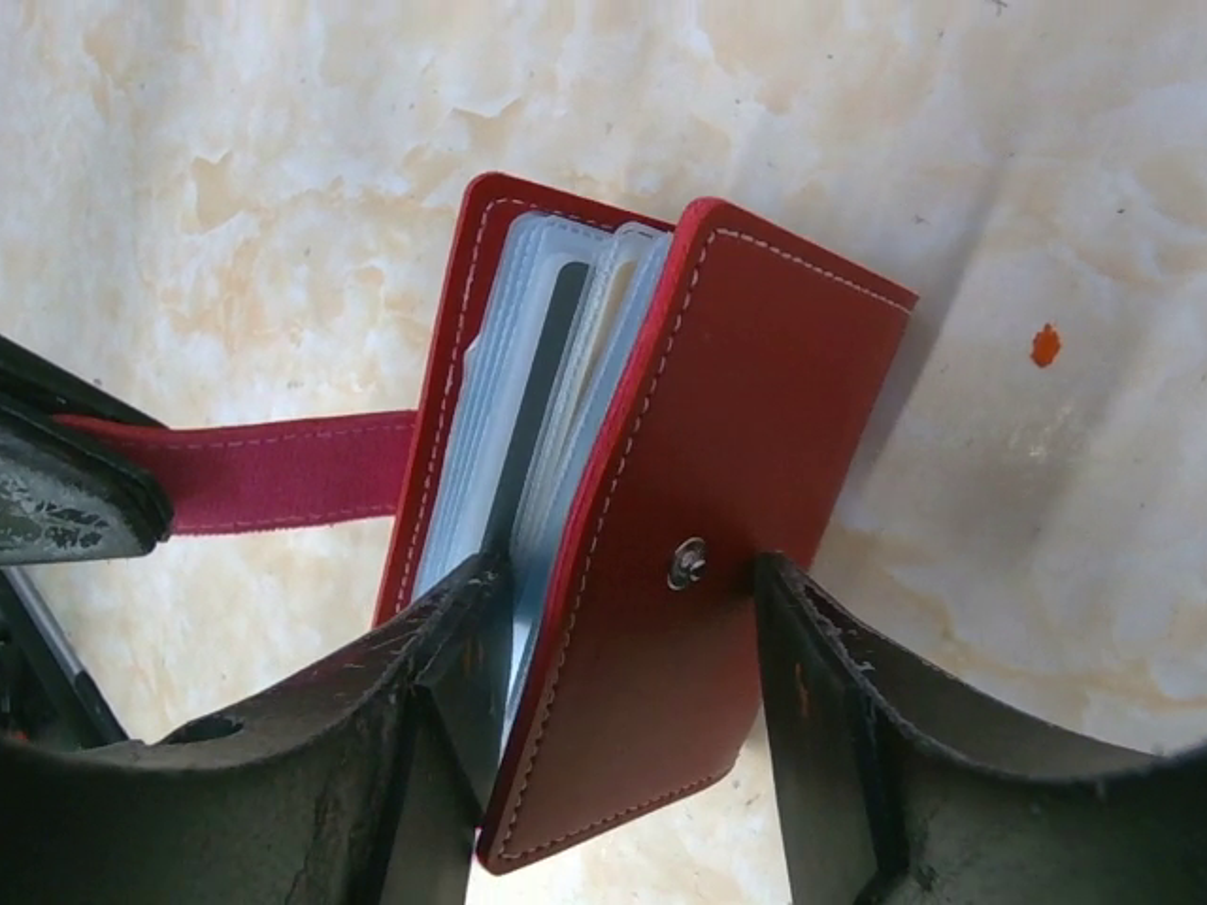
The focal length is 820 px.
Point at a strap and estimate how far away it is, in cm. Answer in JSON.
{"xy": [304, 472], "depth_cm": 13.1}
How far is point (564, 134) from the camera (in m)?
0.206
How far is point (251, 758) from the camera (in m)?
0.058
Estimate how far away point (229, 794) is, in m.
0.047
